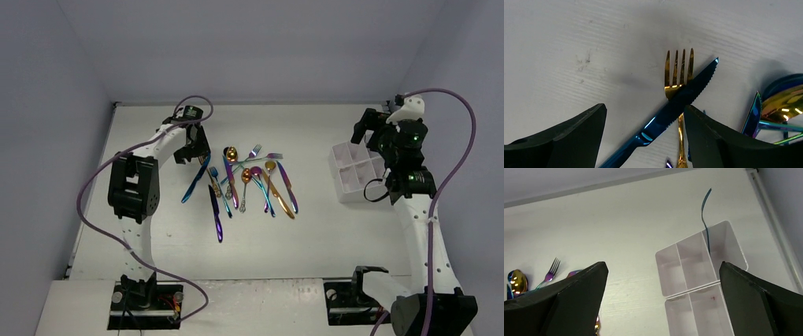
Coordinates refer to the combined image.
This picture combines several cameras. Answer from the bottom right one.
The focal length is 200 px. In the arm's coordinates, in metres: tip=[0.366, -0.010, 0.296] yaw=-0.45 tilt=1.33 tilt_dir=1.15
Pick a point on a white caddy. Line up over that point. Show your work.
White caddy: at (717, 320)
Spot straight below the gripper: (685, 312)
Error right in the picture ≈ 0.062 m
Error up in the picture ≈ -0.014 m
Picture right, in the arm's axes = (cos(yaw), sin(yaw)) = (cos(-0.45), sin(-0.45)) = (0.900, -0.435)
Picture up, in the arm's axes = (-sin(yaw), cos(yaw)) = (0.435, 0.900)
Move = error right * picture right + error up * picture up = 0.062 * (0.900, -0.435) + (-0.014) * (0.435, 0.900) = (0.050, -0.040) m
Goal = tip + move = (0.366, -0.010) + (0.050, -0.040) = (0.416, -0.050) m
Distance to move = sqrt(0.050^2 + (-0.040)^2) = 0.064 m
Lined up to begin with (within 0.02 m)? 0.064 >= 0.02, so no
